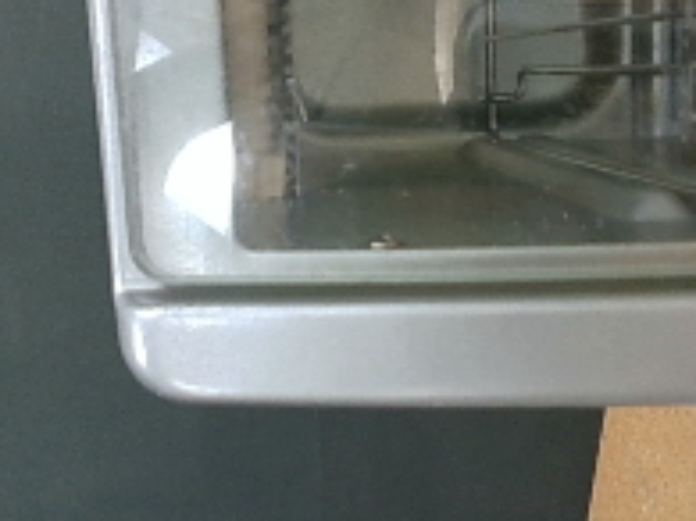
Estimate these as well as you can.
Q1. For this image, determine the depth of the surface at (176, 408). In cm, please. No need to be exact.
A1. About 68 centimetres.

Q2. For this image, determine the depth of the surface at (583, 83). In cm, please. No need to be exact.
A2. About 39 centimetres.

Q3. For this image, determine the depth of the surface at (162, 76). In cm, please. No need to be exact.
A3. About 18 centimetres.

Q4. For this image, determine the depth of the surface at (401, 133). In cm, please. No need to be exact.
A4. About 38 centimetres.

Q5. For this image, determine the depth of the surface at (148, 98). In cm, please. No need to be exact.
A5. About 18 centimetres.

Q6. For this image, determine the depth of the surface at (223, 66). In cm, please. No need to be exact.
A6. About 18 centimetres.

